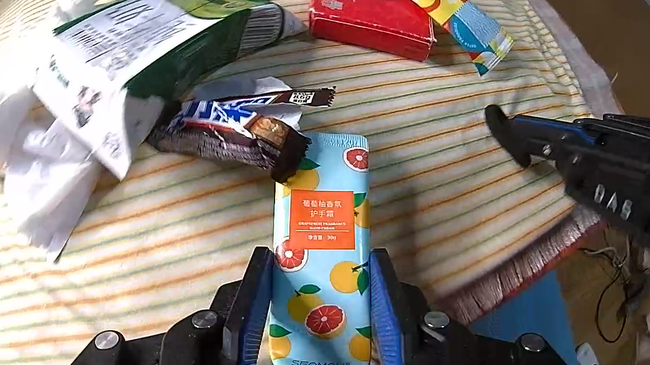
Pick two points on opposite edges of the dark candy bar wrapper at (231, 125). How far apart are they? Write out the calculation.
True size ≈ 2.3 cm
Opposite edges: (223, 160), (237, 106)
Size in pixels = √((237 − 223)² + (160 − 106)²) = 56 px
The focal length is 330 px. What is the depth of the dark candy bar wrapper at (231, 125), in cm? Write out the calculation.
Distance from the camera = focal length × true size / size in pixels = 330 × 2.3 / 56 = 13.6 cm
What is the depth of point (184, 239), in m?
0.147
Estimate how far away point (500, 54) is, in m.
0.194
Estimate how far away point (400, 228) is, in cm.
16.0
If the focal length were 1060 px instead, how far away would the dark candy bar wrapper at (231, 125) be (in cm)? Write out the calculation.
Distance from the camera = focal length × true size / size in pixels = 1060 × 2.3 / 56 = 43.5 cm
